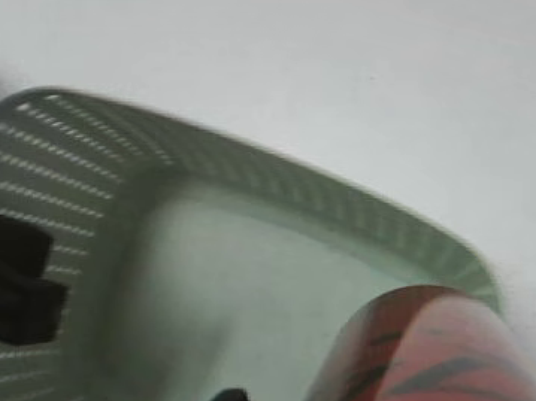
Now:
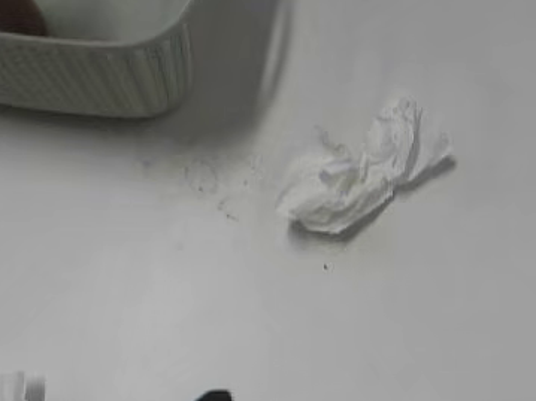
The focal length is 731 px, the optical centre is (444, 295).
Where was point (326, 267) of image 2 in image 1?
out of view
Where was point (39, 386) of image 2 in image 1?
out of view
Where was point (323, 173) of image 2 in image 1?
out of view
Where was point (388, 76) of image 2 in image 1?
out of view
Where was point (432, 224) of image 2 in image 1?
out of view
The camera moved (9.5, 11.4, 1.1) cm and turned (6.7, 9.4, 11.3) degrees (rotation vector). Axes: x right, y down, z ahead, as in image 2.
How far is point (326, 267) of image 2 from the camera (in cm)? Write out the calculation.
In image 1: out of view, so can't triangulate
Estimated depth ≈ 38.7 cm
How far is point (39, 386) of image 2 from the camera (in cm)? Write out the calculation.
In image 1: out of view, so can't triangulate
Estimated depth ≈ 35.0 cm
